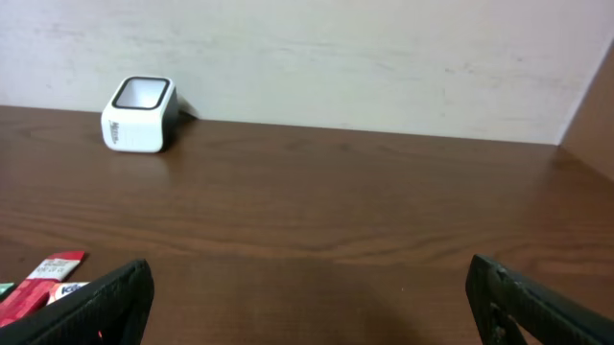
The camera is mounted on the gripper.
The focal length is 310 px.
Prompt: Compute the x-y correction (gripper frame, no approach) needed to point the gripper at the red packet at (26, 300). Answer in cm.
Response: 22.3 to the left, then 12.5 down

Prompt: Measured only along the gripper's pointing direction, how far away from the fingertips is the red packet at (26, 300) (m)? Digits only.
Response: 0.108

